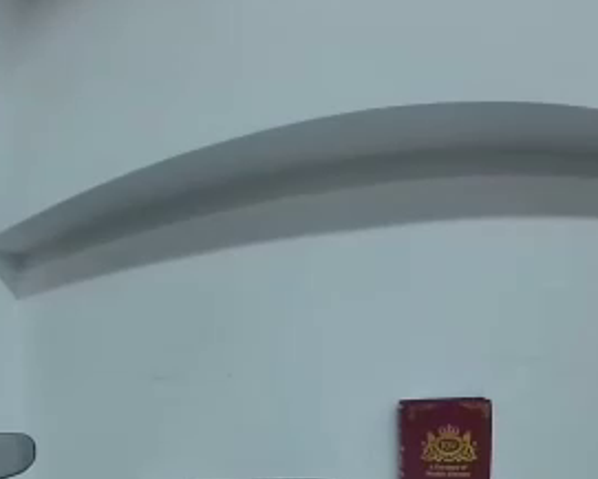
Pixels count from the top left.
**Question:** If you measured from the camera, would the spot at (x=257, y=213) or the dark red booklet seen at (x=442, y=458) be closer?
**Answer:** It looks like the dark red booklet seen at (x=442, y=458) is nearer.

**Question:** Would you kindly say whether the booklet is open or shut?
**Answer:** The booklet is shut.

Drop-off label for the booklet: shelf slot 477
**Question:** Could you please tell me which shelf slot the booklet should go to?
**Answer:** The booklet should go to shelf slot 477.

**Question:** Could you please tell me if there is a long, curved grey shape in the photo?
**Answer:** Yes, there is.

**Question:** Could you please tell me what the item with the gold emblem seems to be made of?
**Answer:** Paper or card

